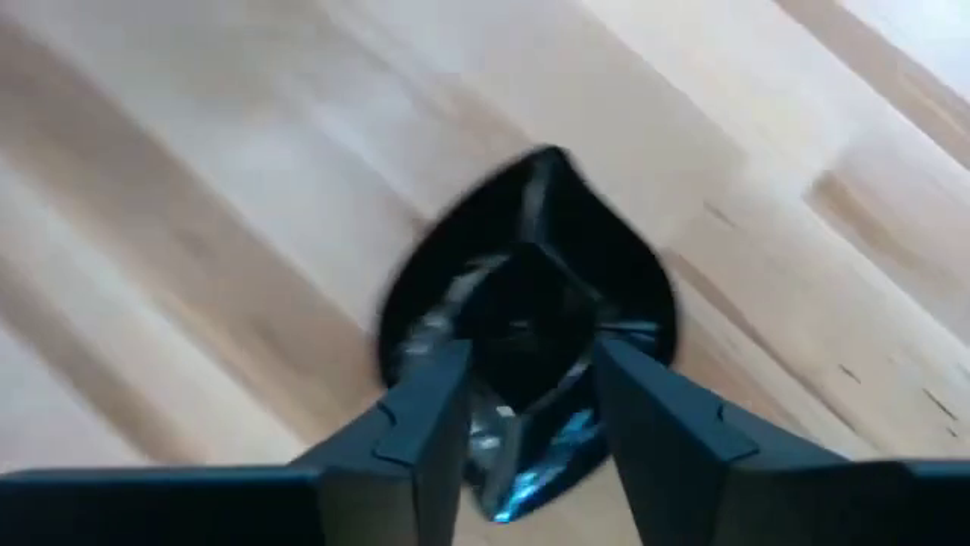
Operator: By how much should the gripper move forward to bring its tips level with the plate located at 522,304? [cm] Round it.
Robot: approx. 2 cm
